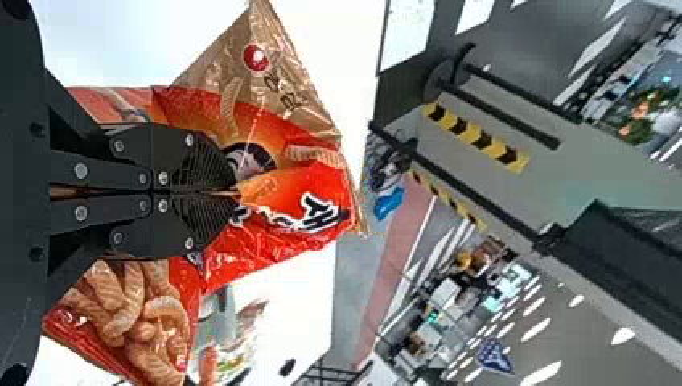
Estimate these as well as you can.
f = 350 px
the depth at the point at [481, 31] in feet?
About 8.1 feet.
From where this photo was taken, how far away is the point at [518, 116] in feet?
About 8.4 feet.
Say which is nearer to the lens: the point at [602, 66] or the point at [127, 41].
The point at [127, 41].
What depth would a depth sensor at the camera report for the point at [579, 319] in feet?
About 22.1 feet.
is the point at [647, 180] further away than 4 feet from cam
Yes.
